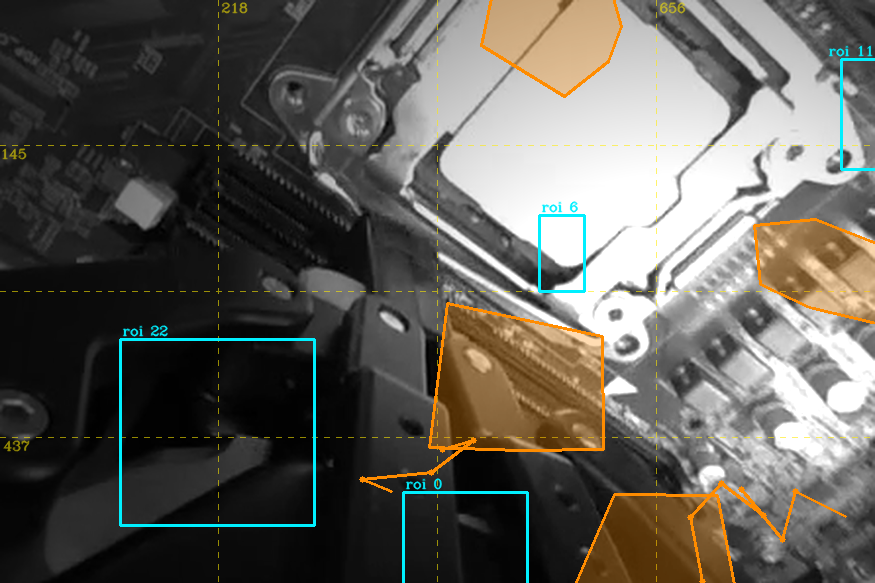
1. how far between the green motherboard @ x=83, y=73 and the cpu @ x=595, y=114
It comes to 3.8 inches.
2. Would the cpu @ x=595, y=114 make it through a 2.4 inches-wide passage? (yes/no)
yes
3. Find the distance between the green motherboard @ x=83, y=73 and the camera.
Somewhere near 5.9 inches.
